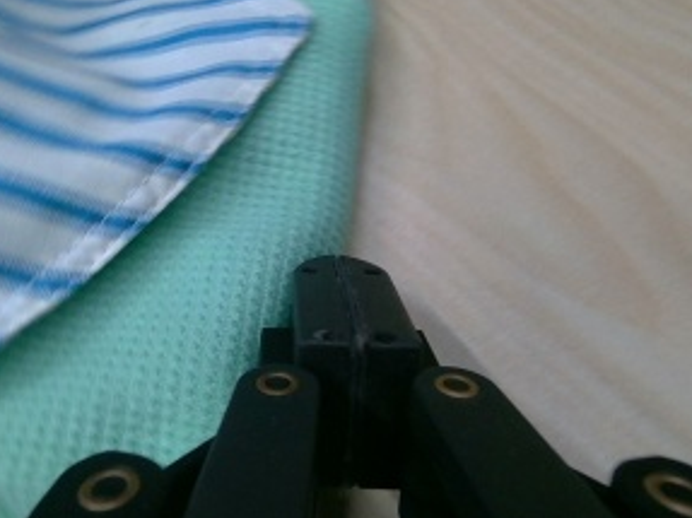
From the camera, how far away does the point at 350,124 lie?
129 millimetres

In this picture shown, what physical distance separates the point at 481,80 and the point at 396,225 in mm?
49

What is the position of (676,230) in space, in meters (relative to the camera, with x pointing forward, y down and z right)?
(0.123, -0.006, 0.072)

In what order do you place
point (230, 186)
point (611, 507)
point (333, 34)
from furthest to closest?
point (333, 34) → point (230, 186) → point (611, 507)

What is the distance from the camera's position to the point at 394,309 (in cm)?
8.3

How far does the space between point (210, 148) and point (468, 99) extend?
0.227 feet

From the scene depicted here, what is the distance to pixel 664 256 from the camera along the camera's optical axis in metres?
0.121

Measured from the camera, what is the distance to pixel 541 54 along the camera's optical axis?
0.477ft

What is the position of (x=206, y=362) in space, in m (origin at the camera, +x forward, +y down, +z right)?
(0.090, 0.018, -0.025)

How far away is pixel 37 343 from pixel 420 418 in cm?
7.0

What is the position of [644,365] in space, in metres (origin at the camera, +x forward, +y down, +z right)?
(0.111, 0.021, 0.059)

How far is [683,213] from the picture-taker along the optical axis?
12.5 cm

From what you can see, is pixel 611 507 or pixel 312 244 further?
pixel 312 244

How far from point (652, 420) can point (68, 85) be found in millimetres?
156

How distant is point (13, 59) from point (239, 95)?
78mm

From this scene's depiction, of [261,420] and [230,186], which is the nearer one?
[261,420]

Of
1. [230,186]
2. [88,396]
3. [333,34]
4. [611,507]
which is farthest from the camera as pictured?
[333,34]

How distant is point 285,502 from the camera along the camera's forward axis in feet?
0.163

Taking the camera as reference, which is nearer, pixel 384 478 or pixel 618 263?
pixel 384 478

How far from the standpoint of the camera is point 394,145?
135 millimetres

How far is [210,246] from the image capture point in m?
0.104

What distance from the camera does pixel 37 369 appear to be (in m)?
0.088

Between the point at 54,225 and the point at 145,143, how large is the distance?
0.027 metres
